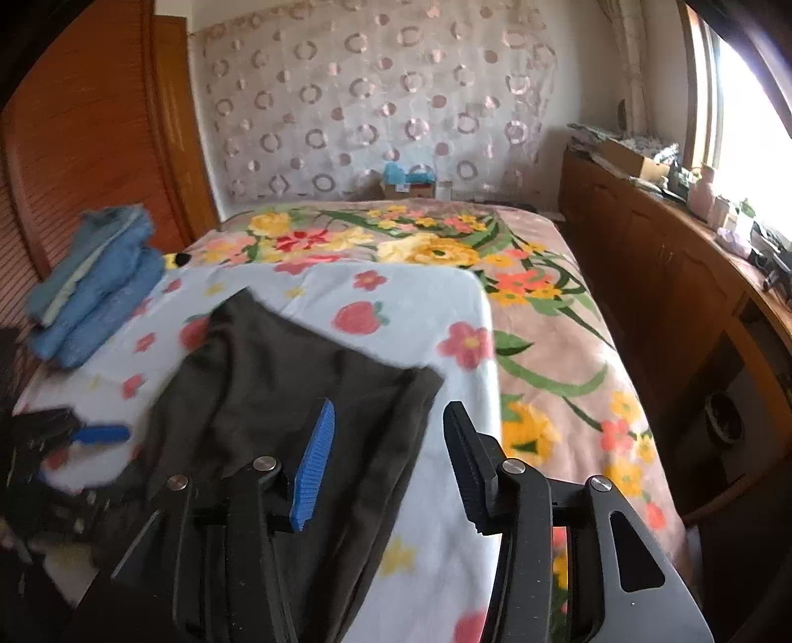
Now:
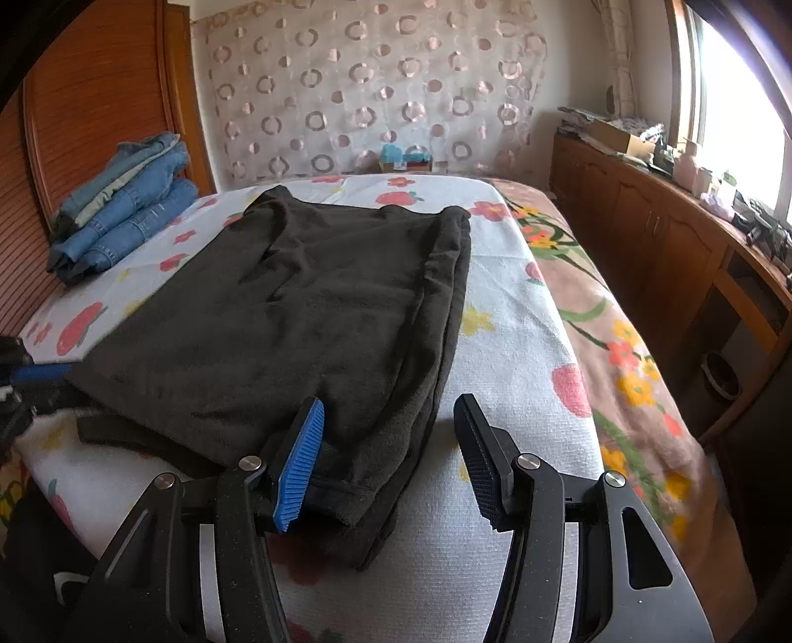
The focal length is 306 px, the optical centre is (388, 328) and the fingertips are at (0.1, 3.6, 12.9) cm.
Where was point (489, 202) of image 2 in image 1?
[468, 324]
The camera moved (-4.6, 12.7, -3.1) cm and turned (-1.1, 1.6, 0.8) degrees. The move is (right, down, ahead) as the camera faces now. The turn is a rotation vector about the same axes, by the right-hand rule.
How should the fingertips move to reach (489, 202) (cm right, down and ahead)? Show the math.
In image 1: (468, 324)
Lens distortion: too large to triangulate
Estimated depth ~ 29.9 cm
Right of the camera ~ 11.0 cm
Down from the camera ~ -13.7 cm
Offset = (right, down, depth) - fingertips = (11.0, -13.7, 29.9) - (0.1, 3.6, 12.9) = (10.9, -17.3, 17.0) cm
Between the fingers? no
